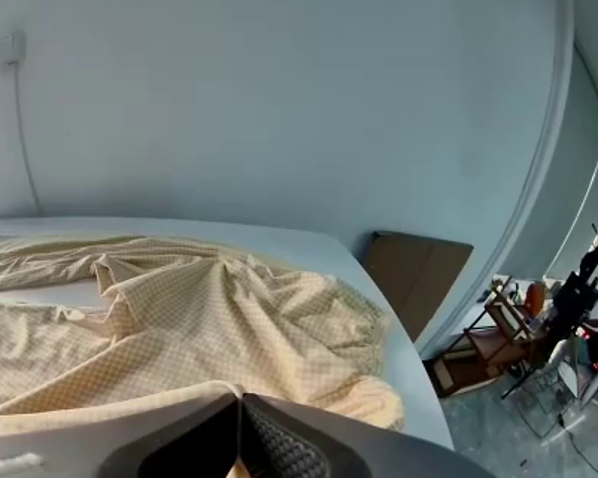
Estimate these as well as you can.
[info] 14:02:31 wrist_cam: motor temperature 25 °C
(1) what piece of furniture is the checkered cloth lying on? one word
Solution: table
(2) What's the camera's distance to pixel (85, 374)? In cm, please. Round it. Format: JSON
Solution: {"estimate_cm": 12}
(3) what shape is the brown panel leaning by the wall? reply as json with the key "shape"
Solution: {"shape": "rectangular"}
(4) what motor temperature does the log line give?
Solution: 25 °c
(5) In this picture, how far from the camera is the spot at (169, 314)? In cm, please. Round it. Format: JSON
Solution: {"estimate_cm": 21}
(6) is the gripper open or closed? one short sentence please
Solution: the gripper looks closed.
